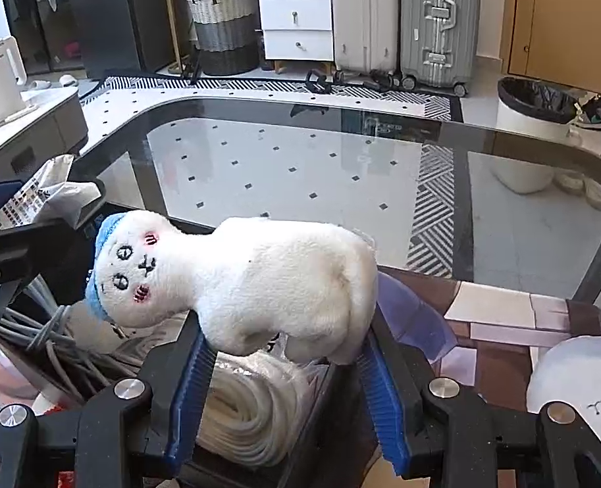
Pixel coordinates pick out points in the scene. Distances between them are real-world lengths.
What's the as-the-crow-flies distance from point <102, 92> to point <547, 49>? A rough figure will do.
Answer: Approx. 252 centimetres.
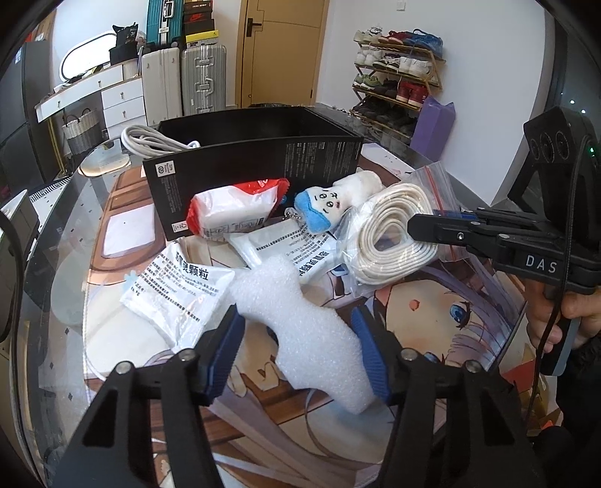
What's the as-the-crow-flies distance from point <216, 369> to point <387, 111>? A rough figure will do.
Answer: Approx. 189 centimetres.
